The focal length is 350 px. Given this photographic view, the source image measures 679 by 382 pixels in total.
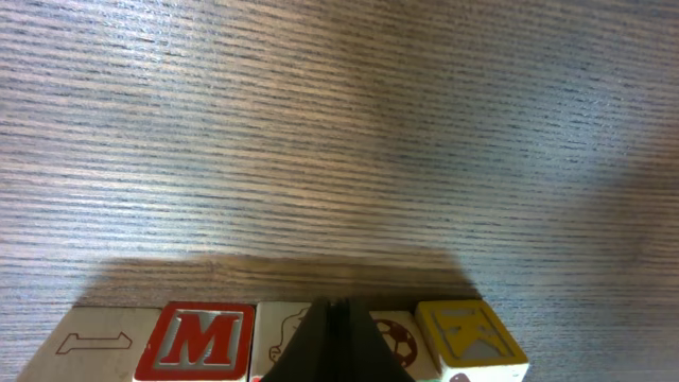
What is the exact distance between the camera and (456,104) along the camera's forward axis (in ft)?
0.331

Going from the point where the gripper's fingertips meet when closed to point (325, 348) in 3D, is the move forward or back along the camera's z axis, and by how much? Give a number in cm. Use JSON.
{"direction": "back", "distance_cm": 2.4}

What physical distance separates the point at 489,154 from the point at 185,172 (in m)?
0.093

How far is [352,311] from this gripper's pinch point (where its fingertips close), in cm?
1.6

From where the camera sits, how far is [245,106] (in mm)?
93

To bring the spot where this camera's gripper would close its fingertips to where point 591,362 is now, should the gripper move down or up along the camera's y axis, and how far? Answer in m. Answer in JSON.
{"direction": "down", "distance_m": 0.050}

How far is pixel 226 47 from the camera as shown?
0.087 metres

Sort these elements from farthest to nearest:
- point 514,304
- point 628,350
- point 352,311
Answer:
point 628,350 → point 514,304 → point 352,311

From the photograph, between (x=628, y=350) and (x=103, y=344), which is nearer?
(x=103, y=344)

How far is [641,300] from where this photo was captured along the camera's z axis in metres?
0.152

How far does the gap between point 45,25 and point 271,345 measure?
0.332ft

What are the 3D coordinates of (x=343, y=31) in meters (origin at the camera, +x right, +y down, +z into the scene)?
(0.001, -0.041, 0.088)

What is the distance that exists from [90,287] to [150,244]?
0.026 meters

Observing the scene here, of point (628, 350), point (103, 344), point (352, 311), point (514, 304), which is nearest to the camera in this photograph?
point (352, 311)

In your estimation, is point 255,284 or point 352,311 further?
point 255,284

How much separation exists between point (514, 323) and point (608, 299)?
0.043 metres

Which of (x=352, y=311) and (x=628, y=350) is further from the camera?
(x=628, y=350)

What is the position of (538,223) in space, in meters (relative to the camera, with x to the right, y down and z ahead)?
(0.072, 0.011, 0.125)

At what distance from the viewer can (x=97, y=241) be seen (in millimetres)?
105

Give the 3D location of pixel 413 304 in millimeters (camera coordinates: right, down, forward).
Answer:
(28, 43, 134)

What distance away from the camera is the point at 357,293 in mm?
128

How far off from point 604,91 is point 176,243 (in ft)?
0.465

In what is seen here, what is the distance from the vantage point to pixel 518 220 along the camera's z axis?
12.3 cm

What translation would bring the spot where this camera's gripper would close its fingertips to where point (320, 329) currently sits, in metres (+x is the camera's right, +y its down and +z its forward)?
(-0.003, -0.005, -0.023)

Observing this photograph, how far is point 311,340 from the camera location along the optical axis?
0.068m

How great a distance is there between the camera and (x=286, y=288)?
0.400 feet

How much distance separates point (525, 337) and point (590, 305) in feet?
0.101
